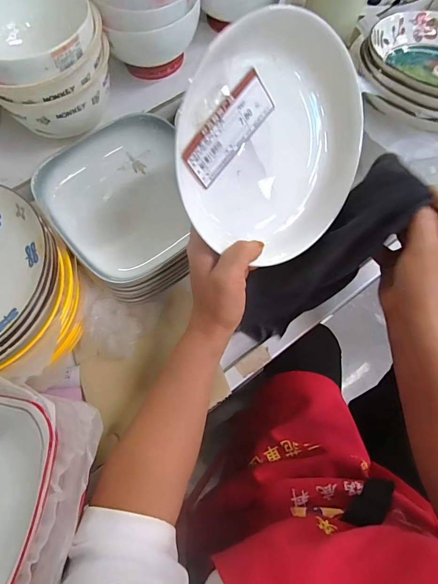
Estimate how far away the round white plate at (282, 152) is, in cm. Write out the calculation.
Edges: (269, 6), (269, 266)
True size ~ 22.3 cm
Size in the image = 266 - 6 = 260 px
Focal length ~ 340 px
Depth = focal length * true size / size in the image = 340 * 22.3 / 260 = 29.2 cm
